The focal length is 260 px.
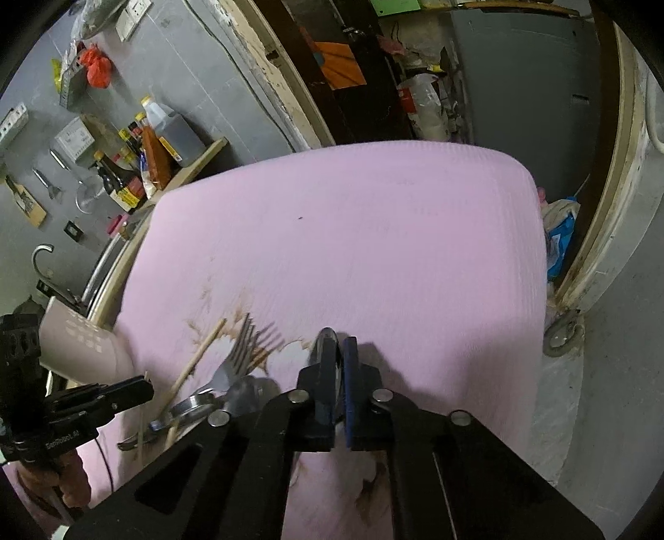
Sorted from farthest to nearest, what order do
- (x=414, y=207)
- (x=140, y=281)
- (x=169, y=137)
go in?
(x=169, y=137), (x=140, y=281), (x=414, y=207)

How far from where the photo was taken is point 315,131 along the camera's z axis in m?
0.497

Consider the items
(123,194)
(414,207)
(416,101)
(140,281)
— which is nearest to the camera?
(414,207)

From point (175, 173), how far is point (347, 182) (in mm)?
650

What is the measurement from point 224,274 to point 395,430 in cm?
19.3

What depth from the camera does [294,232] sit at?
0.192 metres

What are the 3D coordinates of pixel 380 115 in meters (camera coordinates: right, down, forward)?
(0.232, -0.810, 1.054)

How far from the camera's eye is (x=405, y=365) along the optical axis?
112 millimetres

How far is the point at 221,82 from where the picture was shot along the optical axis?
39.8 cm

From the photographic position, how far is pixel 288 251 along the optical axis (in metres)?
0.187

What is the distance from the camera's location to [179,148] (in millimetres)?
502

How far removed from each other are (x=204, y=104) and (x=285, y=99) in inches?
9.01

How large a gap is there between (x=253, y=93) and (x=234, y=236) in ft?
1.358

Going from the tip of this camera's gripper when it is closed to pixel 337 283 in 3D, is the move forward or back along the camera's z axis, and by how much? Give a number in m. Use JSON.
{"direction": "forward", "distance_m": 0.025}

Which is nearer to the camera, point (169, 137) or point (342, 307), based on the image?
point (342, 307)

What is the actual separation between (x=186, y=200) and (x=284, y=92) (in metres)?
0.320

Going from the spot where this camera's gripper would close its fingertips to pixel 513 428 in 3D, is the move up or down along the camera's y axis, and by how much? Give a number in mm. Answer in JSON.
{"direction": "down", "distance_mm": 25}

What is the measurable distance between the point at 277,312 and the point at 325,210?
0.082 m

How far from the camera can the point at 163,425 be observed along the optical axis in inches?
5.74

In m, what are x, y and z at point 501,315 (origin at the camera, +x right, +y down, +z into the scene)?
(0.079, 0.017, 0.101)

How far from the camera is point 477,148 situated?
15.1 cm

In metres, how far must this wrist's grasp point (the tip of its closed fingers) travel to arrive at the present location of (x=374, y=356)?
0.021

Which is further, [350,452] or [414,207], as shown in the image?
[414,207]

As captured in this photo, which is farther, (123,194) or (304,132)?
(123,194)

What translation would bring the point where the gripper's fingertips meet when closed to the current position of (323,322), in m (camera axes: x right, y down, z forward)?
(-0.007, -0.013, 0.016)

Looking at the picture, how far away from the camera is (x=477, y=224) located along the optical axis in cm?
12.8

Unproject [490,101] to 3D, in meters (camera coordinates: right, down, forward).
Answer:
(0.460, -0.523, 0.504)
